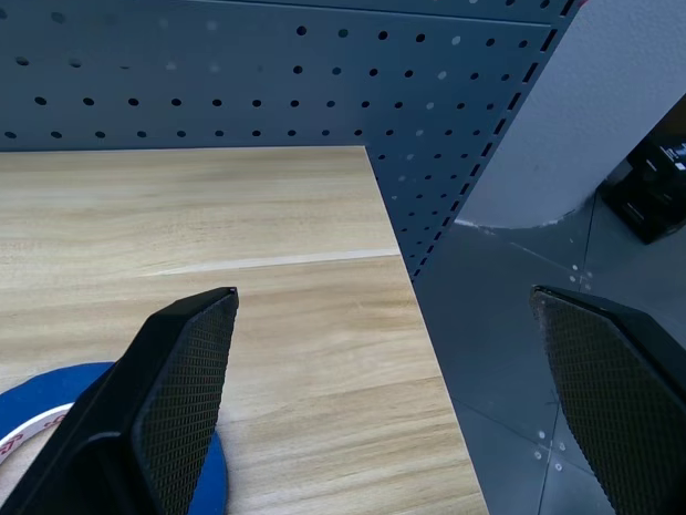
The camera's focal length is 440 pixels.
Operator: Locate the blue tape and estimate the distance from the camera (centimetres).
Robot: 47,389, 17 cm
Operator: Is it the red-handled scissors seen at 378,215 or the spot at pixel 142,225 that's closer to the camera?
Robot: I can't find the red-handled scissors in this picture.
